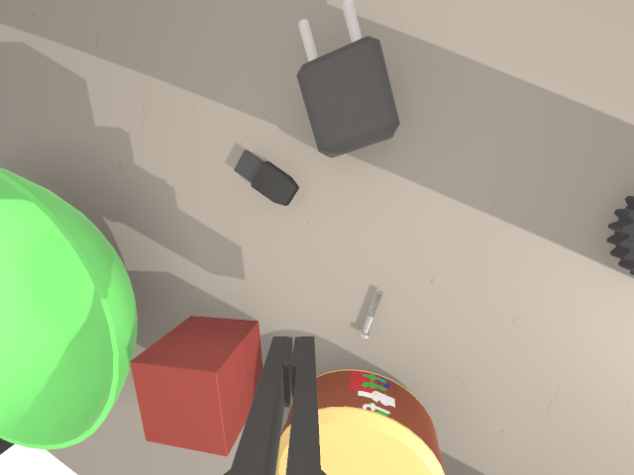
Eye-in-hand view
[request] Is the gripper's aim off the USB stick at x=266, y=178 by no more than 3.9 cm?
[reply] no
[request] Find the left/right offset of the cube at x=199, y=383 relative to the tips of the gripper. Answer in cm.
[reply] left by 4.3 cm
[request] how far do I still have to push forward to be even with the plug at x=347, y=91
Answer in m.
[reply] 0.021 m
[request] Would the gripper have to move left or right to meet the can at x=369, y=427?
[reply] right
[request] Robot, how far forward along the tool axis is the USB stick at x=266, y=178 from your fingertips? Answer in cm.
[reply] 4.0 cm
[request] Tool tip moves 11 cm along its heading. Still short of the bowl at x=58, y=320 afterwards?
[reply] no
